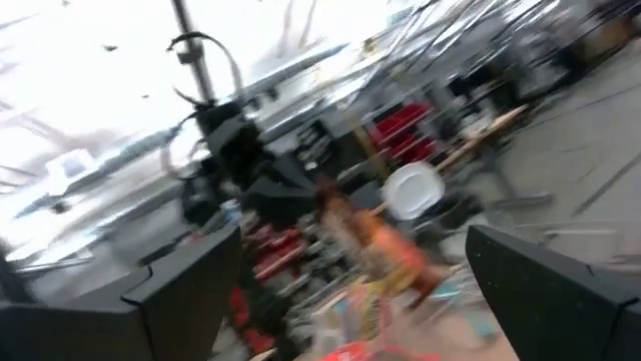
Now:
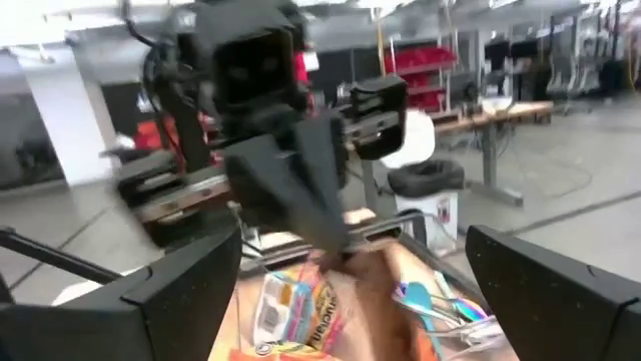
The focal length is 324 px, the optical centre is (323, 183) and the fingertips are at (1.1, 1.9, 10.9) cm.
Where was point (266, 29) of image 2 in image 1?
[236, 131]
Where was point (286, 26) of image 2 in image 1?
[244, 124]
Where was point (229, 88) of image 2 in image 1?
[236, 167]
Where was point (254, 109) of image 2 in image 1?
[251, 169]
